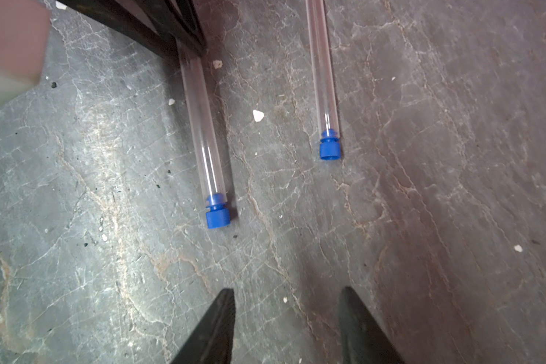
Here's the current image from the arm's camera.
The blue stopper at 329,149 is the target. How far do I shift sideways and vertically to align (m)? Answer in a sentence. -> Centering the claw on the blue stopper at 329,149 means moving it 0.032 metres to the right and 0.017 metres up.
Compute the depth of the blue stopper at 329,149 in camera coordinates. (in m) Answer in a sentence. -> The camera depth at the blue stopper at 329,149 is 0.182 metres.
